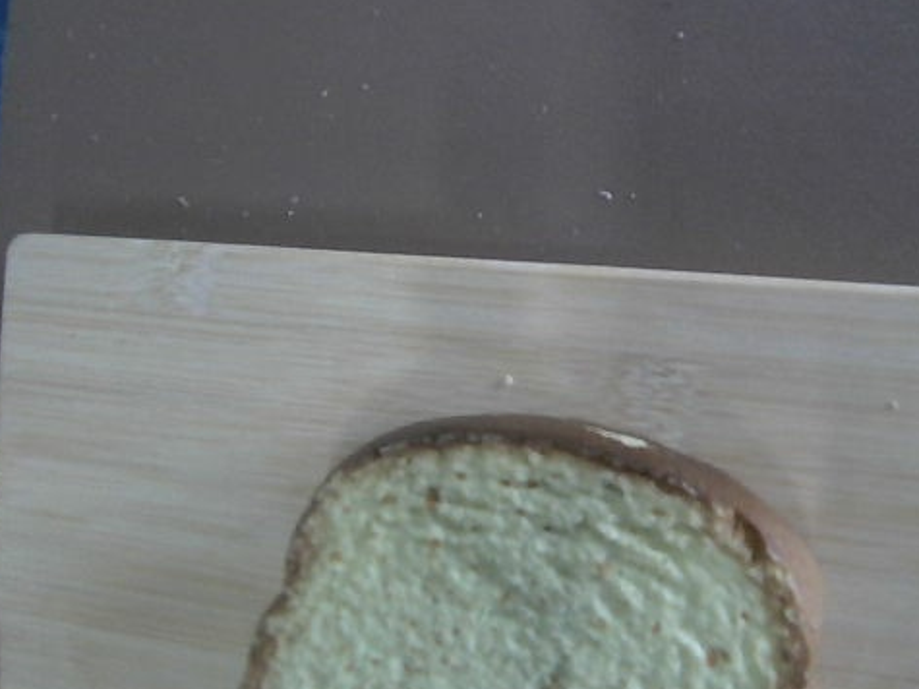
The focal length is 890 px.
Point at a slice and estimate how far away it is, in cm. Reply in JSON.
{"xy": [562, 581], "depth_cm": 16.5}
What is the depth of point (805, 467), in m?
0.175
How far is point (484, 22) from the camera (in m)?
0.206
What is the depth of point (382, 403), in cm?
19.6
